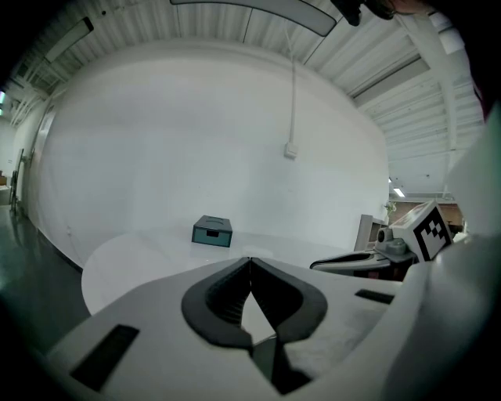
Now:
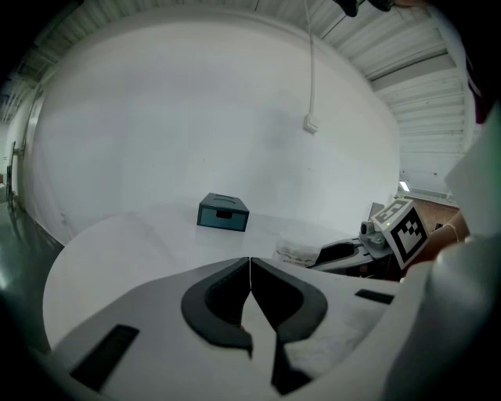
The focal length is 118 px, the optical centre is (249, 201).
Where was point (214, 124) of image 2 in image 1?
[206, 157]
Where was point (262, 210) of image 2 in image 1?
[250, 229]
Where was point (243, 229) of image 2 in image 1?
[228, 246]
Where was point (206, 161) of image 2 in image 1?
[200, 189]
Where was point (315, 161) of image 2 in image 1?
[296, 183]
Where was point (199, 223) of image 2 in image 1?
[193, 240]
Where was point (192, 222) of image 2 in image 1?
[188, 240]
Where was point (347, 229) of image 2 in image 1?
[336, 242]
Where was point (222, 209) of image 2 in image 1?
[211, 229]
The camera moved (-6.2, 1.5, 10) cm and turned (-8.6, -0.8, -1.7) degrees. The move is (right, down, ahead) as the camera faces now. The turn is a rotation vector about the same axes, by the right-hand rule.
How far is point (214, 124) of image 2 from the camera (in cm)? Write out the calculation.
Same point in image 1: (206, 157)
Lens distortion: too large to triangulate
Estimated depth ~ 49.6 cm
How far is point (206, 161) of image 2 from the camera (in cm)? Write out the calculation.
Same point in image 1: (200, 189)
Lens distortion: small
With the camera's turn undone = (200, 189) rotated by (8.6, 0.8, 1.7) degrees = (201, 169)
Shift in y = 169 - 161 = 8 px, too small to triangulate
Estimated depth ~ 52.3 cm
